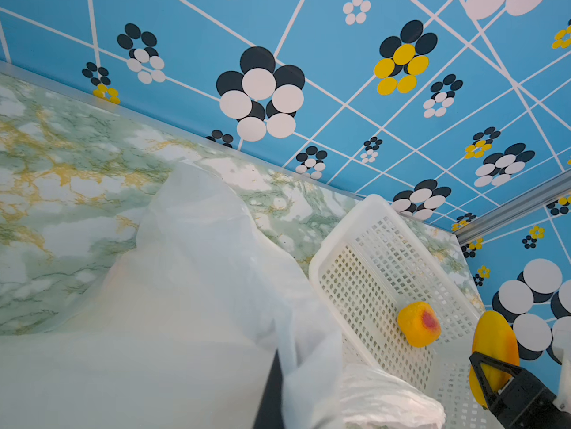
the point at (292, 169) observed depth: 642 millimetres
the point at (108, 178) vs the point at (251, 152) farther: the point at (251, 152)
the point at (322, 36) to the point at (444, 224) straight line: 672 millimetres
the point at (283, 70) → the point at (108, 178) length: 297 millimetres
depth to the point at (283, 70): 458 millimetres
